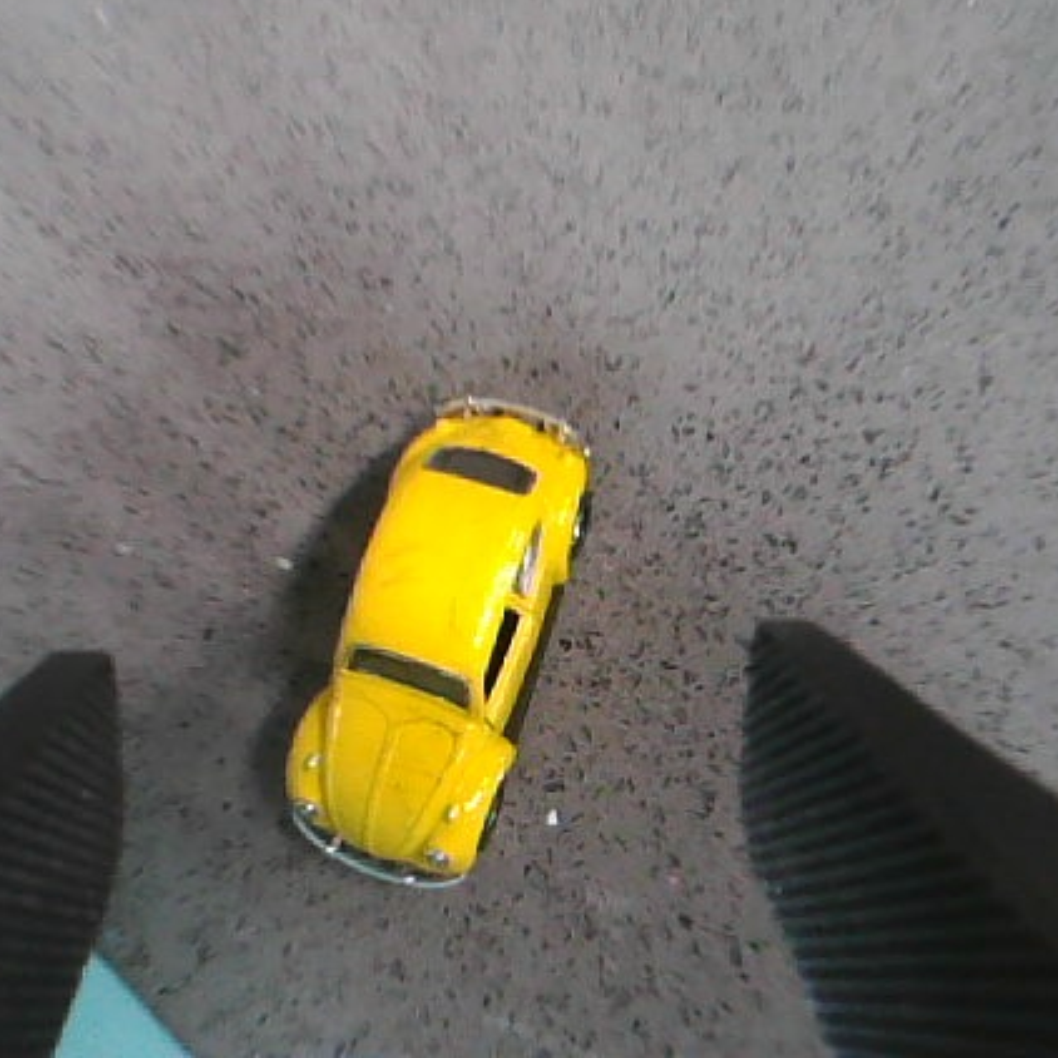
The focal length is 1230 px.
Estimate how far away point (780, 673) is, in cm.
10.3
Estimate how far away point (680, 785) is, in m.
0.300
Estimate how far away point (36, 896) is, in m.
0.093
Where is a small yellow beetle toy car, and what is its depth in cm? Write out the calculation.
Pixel: (439, 643)
Edge pixels: (346, 608), (529, 669)
Size in pixels = √((529 − 346)² + (669 − 608)²) = 193 px
Physical size ≈ 4.5 cm
Depth = focal length × physical size ÷ size in pixels = 1230 × 4.5 ÷ 193 = 28.7 cm
